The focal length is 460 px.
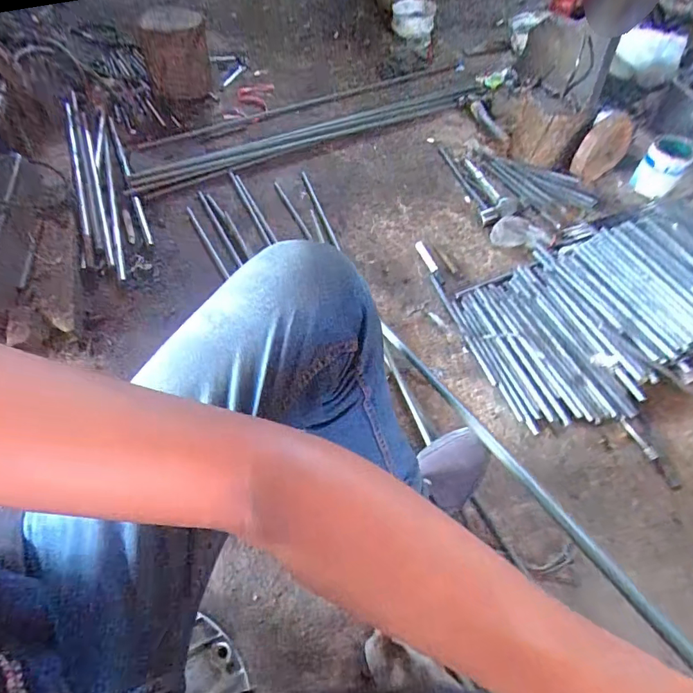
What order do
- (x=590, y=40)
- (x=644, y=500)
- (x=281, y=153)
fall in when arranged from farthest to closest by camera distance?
(x=281, y=153) > (x=590, y=40) > (x=644, y=500)

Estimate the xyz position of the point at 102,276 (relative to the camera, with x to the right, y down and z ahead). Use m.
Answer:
(-0.581, -0.166, 1.086)

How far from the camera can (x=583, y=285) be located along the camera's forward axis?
1.02 metres

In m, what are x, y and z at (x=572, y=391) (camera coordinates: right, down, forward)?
(0.443, 0.088, 0.894)

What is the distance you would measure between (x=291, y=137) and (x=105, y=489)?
1316mm

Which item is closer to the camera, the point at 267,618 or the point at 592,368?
the point at 267,618

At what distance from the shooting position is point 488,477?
2.624 ft

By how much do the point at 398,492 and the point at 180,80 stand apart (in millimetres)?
2046

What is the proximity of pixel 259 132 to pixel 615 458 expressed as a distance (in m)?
1.32

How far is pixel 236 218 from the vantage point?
1345mm

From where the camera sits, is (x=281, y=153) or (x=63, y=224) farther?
(x=281, y=153)

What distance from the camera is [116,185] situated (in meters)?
1.28

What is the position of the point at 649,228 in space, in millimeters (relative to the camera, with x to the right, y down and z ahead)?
(683, -266, 1027)

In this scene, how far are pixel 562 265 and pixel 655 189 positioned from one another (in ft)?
1.48

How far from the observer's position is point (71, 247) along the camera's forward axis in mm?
1081

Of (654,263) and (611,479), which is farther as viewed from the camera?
(654,263)

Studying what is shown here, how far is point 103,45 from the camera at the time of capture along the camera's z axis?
5.516 feet

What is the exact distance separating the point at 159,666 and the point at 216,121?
1404mm

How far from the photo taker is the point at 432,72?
1.49m

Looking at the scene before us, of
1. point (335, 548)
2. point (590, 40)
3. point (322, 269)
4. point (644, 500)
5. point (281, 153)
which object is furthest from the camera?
point (281, 153)

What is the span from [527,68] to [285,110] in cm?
75.1

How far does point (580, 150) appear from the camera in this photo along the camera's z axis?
1.21 metres

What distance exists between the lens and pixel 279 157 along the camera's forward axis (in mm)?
1305
